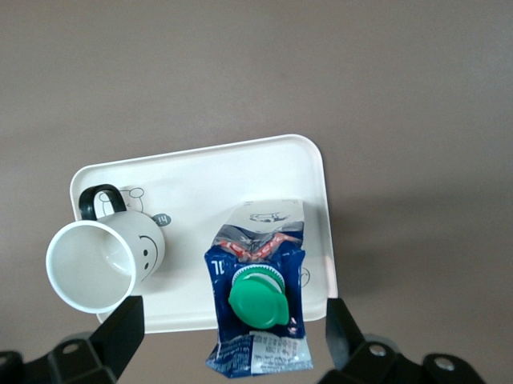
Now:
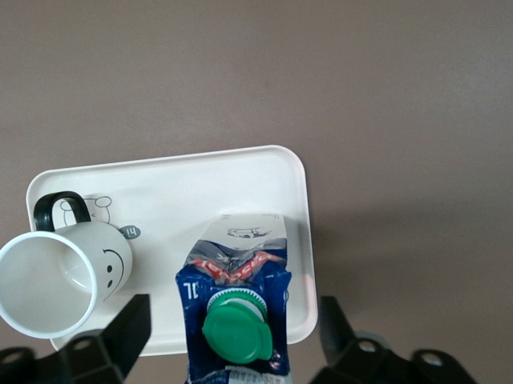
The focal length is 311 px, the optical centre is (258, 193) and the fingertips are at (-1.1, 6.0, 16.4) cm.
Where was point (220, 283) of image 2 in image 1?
[243, 261]
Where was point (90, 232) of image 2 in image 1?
[126, 220]
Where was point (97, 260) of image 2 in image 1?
[134, 245]
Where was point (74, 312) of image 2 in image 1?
[116, 291]
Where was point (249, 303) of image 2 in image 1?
[268, 277]
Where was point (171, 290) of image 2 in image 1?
[200, 272]
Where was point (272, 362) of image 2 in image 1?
[289, 327]
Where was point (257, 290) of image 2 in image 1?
[275, 266]
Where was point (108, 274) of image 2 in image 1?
[144, 258]
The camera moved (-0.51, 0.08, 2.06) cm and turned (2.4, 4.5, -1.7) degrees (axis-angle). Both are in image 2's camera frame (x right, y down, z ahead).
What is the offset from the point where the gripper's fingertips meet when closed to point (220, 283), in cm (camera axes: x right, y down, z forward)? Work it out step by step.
In image 1: (243, 261)
Lens distortion: small
Corrected for the turn = (243, 261) rotated by (-2.4, -4.5, 1.7) degrees = (216, 274)
Disparity in y = 274 - 283 = -9 px, too small to triangulate
Estimated depth ≈ 16.2 cm
Right of the camera = (x - centre x) · depth / focal length = (220 - 258) · 16.2 / 311 = -2.0 cm
Down from the camera = (y - centre y) · depth / focal length = (283 - 193) · 16.2 / 311 = 4.7 cm
Offset = (right, down, depth) - fingertips = (-2.0, 4.7, 16.2) - (-1.1, 6.0, 16.4) = (-0.9, -1.3, -0.2) cm
Would closing now pinch that exact spot? maybe
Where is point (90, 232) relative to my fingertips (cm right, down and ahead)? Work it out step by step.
In image 1: (126, 220)
Lens distortion: small
Corrected for the turn = (126, 220) rotated by (-2.4, -4.5, 1.7) degrees = (94, 230)
Disparity in x = 94 - 90 = 4 px, too small to triangulate
Estimated depth ≈ 30.3 cm
Right of the camera ≈ -16.5 cm
Down from the camera ≈ 3.9 cm
Offset = (right, down, depth) - fingertips = (-16.5, 3.9, 30.3) - (-1.1, 6.0, 16.4) = (-15.4, -2.1, 13.9) cm
Would closing now pinch that exact spot? no
